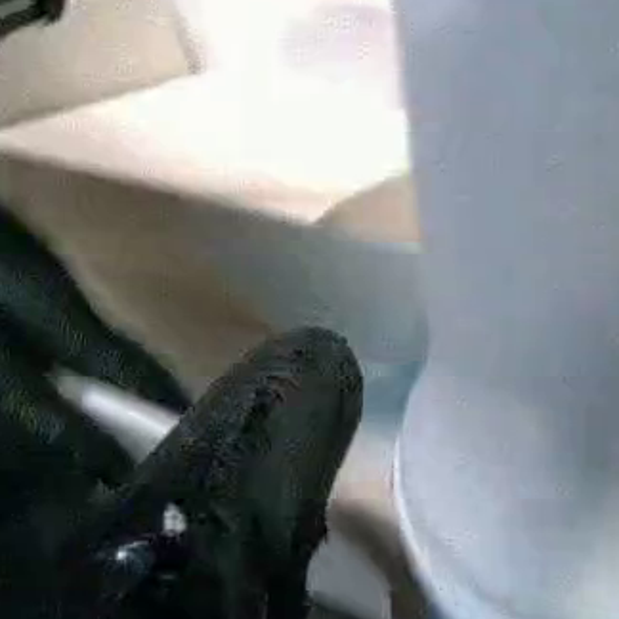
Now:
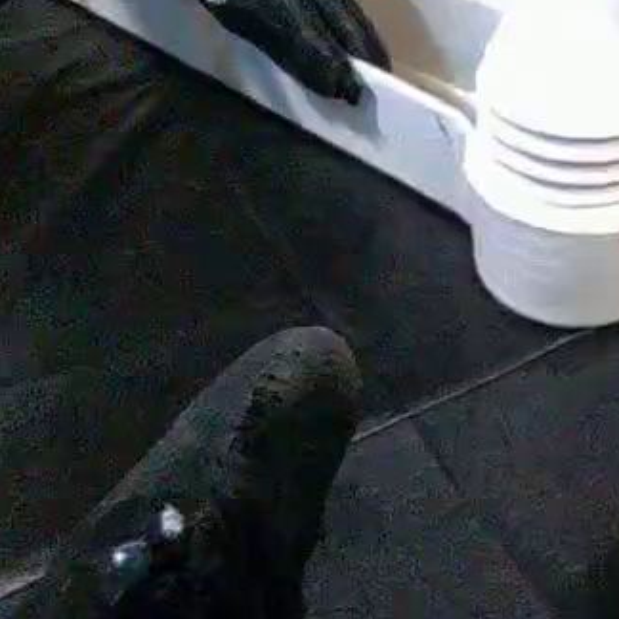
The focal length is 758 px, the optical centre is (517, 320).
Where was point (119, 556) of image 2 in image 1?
on the gripper
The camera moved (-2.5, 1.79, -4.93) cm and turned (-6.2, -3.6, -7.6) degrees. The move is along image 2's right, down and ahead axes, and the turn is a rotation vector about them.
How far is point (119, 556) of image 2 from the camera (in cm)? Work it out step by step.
In image 1: it moves with the camera, so can't triangulate
Depth ≈ 6.2 cm
